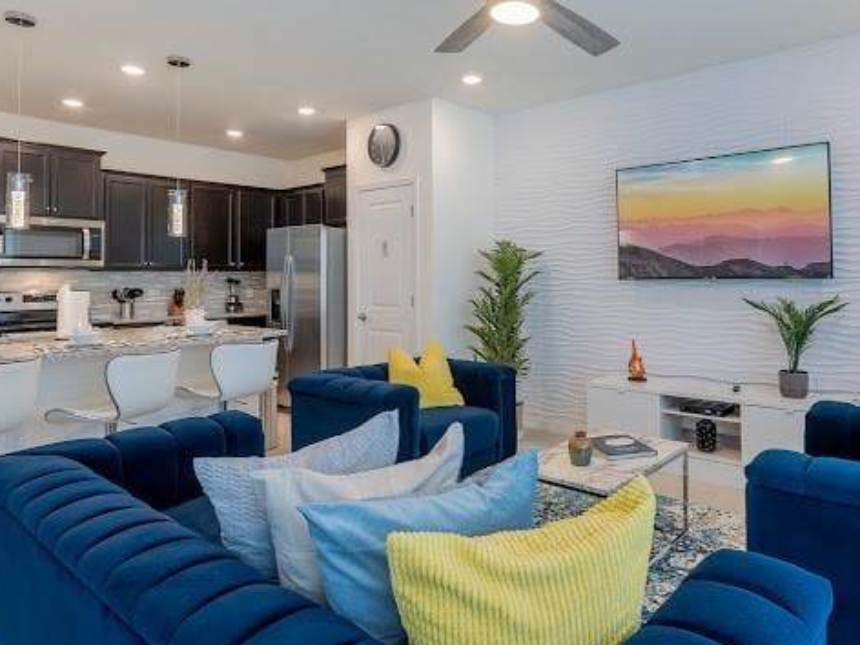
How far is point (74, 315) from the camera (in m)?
3.594
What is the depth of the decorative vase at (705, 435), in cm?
397.5
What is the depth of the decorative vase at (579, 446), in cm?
281.1
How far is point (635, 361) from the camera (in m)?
4.410
